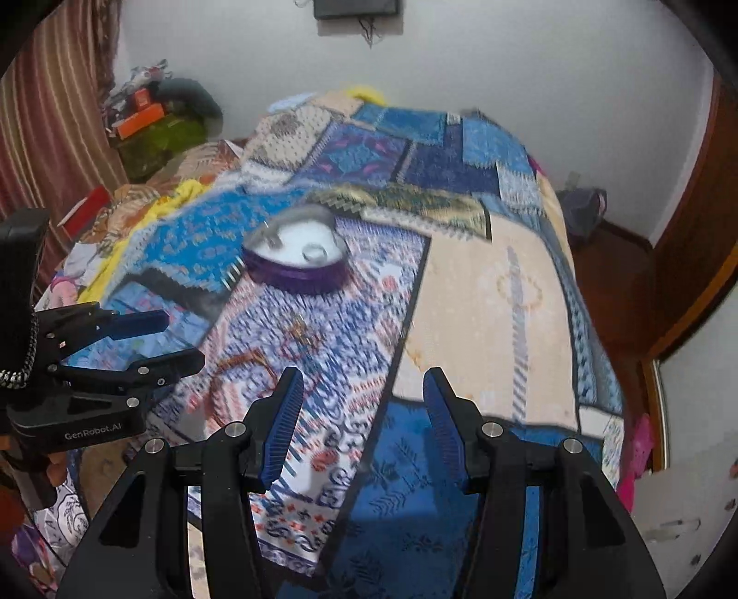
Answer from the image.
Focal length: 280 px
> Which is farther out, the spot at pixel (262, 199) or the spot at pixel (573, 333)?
spot at pixel (262, 199)
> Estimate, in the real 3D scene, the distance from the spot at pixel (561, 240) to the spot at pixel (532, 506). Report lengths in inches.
19.4
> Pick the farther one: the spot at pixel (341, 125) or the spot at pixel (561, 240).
spot at pixel (341, 125)
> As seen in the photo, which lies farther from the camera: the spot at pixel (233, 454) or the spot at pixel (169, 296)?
spot at pixel (169, 296)
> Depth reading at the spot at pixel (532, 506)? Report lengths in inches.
4.8
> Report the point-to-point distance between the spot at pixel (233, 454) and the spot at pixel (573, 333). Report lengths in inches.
11.9
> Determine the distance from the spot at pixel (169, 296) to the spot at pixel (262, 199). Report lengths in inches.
8.8
